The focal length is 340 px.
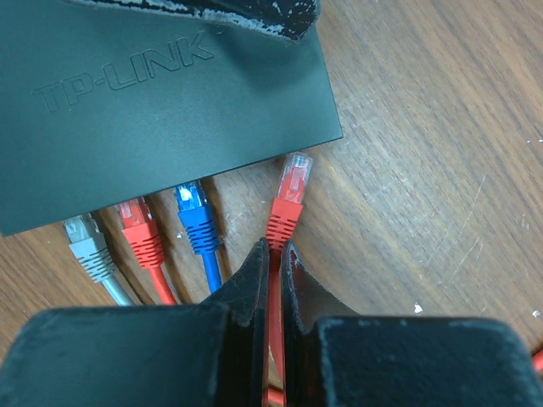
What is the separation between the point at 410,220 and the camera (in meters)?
0.161

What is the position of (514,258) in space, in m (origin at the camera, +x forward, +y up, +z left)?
(0.161, -0.024, -0.115)

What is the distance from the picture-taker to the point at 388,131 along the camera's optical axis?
15.4cm

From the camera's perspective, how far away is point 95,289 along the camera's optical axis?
18.0 centimetres

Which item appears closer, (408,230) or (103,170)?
(103,170)

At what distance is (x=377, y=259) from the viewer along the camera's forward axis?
166 mm

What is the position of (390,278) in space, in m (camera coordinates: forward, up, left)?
(0.167, -0.035, -0.057)

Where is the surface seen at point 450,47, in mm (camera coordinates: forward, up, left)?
(145, 71, -76)

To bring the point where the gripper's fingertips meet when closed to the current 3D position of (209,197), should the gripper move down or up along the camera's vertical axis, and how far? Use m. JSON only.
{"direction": "up", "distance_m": 0.023}

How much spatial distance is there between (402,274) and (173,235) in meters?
0.118

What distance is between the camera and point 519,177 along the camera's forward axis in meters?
0.154

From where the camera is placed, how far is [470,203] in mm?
158

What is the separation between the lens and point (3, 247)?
179 mm

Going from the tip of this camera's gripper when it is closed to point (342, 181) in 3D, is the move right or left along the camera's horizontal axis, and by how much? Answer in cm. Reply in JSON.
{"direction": "right", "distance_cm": 3.2}

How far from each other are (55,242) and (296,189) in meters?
0.134

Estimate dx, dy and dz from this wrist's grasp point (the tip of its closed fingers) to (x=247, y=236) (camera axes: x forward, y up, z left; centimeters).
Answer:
(1.9, 0.4, 1.4)

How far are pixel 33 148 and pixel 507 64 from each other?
0.208 metres

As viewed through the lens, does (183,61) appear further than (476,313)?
No

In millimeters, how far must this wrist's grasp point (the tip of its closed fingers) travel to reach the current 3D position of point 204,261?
35

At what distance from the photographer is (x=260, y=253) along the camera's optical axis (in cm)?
12.4

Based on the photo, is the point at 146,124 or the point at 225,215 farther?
the point at 225,215

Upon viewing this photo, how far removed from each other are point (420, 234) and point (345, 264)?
0.128ft

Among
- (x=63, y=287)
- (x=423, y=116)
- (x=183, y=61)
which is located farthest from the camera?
(x=63, y=287)

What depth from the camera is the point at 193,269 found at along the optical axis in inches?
6.84

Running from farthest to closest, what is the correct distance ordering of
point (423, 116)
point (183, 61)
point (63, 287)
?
point (63, 287) > point (423, 116) > point (183, 61)

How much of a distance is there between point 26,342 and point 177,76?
0.120m

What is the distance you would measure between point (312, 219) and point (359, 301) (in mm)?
50
